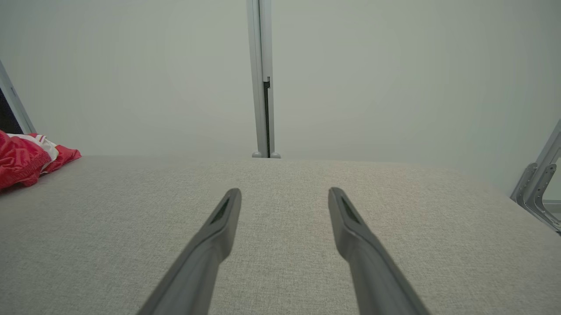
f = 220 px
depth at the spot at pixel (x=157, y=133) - 33.2 inches
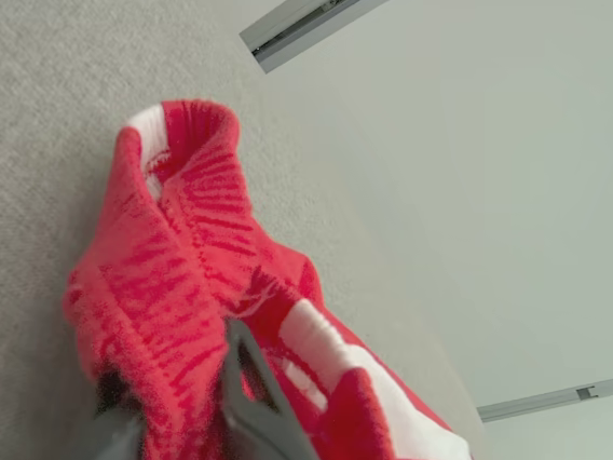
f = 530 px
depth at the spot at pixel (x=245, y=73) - 12.5 inches
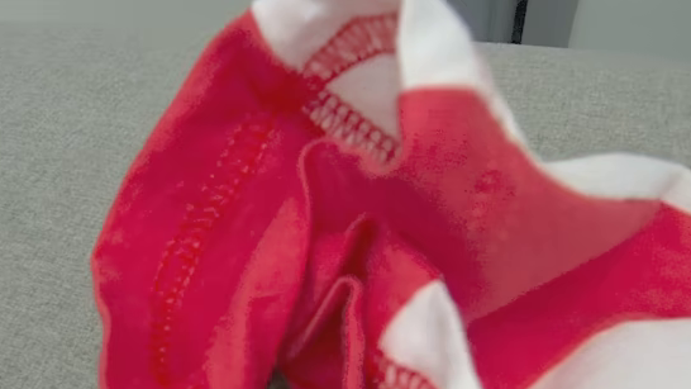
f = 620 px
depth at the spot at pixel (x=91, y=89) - 13.1 inches
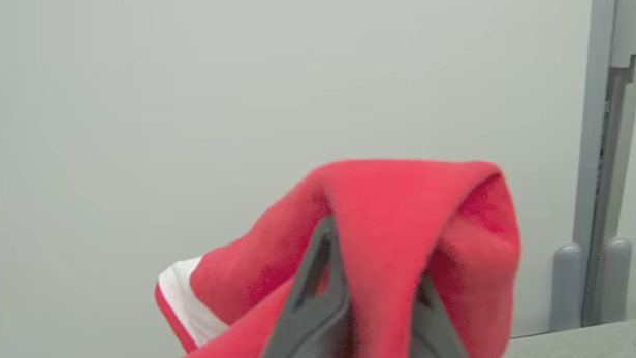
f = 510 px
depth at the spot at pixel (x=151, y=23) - 22.5 inches
